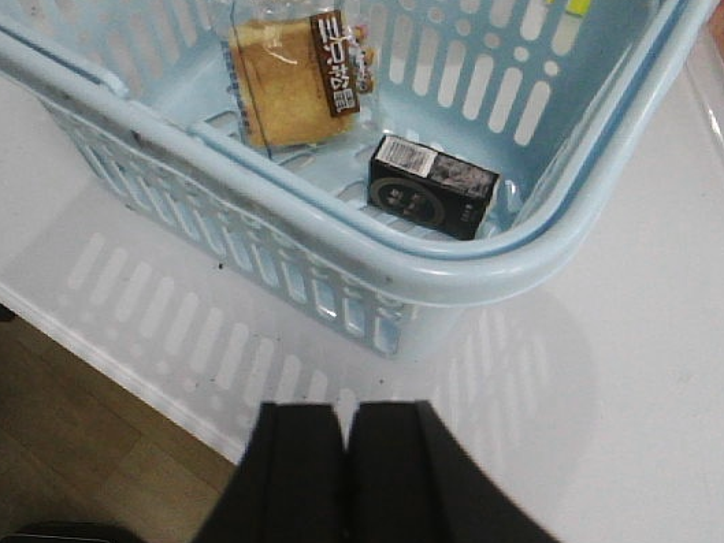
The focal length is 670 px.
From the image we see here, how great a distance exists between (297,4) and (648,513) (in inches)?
14.99

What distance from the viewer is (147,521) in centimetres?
111.4

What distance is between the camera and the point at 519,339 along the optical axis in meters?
0.413

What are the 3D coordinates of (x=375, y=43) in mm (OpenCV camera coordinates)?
(9, -151, 448)

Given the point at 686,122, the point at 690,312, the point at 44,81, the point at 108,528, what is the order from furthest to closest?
1. the point at 108,528
2. the point at 686,122
3. the point at 690,312
4. the point at 44,81

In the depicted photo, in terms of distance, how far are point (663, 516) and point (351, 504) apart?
33.7 cm

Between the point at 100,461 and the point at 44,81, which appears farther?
the point at 100,461

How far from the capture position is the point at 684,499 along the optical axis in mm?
375

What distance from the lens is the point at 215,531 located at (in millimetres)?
82

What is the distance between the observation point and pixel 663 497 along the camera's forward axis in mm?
375

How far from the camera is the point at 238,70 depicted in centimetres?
40.4

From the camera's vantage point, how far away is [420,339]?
1.137 feet

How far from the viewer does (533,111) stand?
439 millimetres

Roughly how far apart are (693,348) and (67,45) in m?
0.406

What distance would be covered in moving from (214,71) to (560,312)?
0.296m

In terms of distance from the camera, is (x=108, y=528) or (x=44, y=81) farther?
(x=108, y=528)

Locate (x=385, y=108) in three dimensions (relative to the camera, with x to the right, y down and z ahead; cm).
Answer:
(1.6, -11.5, 47.9)

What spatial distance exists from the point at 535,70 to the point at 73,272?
307 mm

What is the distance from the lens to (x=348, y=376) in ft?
1.302

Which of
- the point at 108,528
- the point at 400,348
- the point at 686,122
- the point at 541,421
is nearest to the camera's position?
the point at 400,348

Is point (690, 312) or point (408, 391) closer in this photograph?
point (408, 391)

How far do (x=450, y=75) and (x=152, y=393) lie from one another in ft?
0.884

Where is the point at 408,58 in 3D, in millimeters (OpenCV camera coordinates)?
(30, -139, 442)
